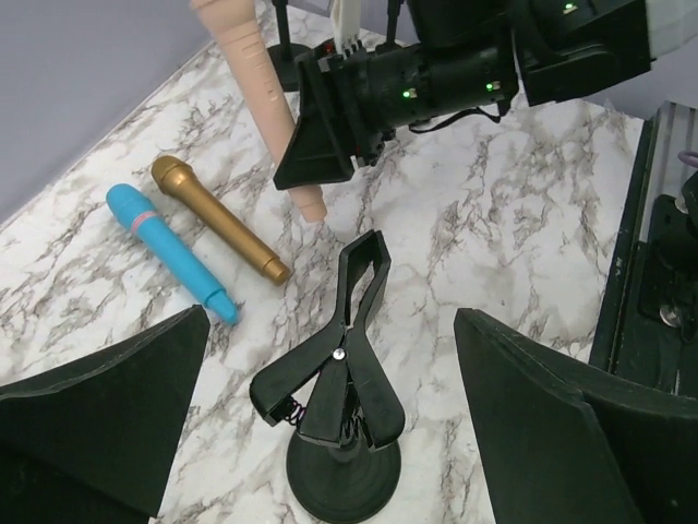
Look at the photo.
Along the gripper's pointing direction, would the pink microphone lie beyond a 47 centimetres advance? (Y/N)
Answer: N.
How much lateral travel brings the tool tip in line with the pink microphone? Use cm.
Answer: For the pink microphone: 9 centimetres left.
